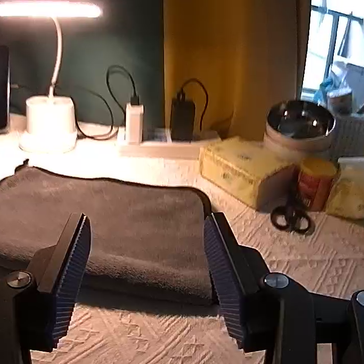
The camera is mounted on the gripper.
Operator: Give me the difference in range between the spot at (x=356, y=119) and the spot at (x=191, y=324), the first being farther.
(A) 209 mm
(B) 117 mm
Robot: A
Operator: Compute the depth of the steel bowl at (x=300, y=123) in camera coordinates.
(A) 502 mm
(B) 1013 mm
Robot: A
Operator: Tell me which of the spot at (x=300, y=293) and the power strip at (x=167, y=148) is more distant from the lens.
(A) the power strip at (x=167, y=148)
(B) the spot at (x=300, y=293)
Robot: A
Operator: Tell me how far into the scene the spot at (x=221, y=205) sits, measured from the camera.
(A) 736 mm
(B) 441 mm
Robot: B
